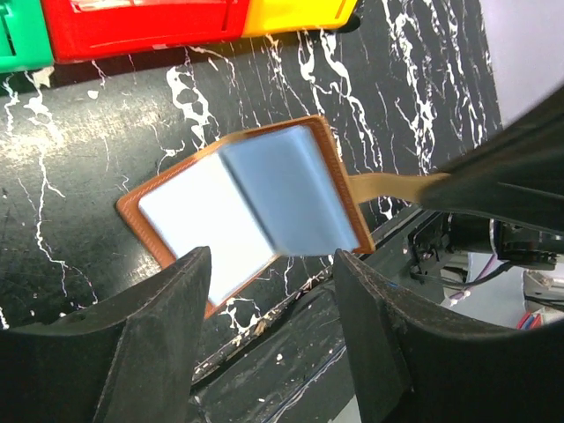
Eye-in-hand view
To be in line with the brown card holder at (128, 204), the fingertips should slide 91 mm to the left.
The forward distance from the fingertips along the tool axis to the brown card holder is 62 mm.
